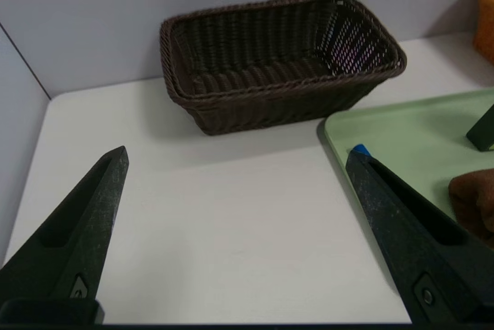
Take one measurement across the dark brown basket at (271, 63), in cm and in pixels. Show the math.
True size ~ 29.4 cm
Edges: (164, 79), (397, 43)
Size in pixels = sqrt((397 - 164)**2 + (79 - 43)**2) = 236 px
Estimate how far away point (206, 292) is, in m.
0.31
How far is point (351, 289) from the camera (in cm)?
29.7
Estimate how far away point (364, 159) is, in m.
0.11
